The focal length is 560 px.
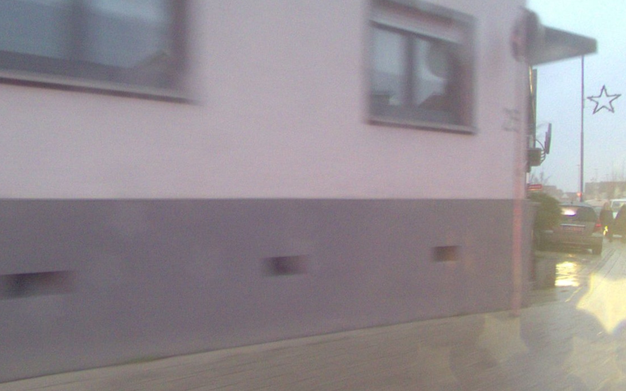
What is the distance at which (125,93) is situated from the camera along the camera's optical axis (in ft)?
14.3

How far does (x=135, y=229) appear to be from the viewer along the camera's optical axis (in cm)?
435

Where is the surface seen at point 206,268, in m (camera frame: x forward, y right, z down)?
(4.77, -0.93, 0.61)

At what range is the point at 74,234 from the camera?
4.02 m

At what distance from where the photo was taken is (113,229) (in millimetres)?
4217

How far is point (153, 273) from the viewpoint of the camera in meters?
4.45

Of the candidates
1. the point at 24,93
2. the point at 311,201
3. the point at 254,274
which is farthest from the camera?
the point at 311,201

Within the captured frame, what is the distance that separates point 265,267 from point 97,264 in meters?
1.61

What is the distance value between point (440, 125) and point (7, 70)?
16.0 ft

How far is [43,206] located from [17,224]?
0.73 ft

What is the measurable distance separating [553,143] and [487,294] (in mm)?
17808

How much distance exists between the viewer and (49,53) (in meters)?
4.09

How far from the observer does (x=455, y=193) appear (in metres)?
7.15

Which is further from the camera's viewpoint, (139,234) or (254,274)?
(254,274)

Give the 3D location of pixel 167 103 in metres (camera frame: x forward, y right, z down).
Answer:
(4.60, -1.22, -0.75)

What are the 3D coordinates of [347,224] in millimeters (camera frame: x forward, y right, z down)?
(5850, 336, 287)

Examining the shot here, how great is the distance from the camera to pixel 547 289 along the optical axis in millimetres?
9510

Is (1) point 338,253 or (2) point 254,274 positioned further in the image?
(1) point 338,253

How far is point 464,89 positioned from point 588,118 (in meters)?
22.9

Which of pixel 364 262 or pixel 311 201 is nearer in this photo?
pixel 311 201

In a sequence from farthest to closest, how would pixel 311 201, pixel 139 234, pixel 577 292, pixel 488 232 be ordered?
pixel 577 292 > pixel 488 232 > pixel 311 201 > pixel 139 234

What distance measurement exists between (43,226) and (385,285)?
367 cm

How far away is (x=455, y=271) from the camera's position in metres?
7.02
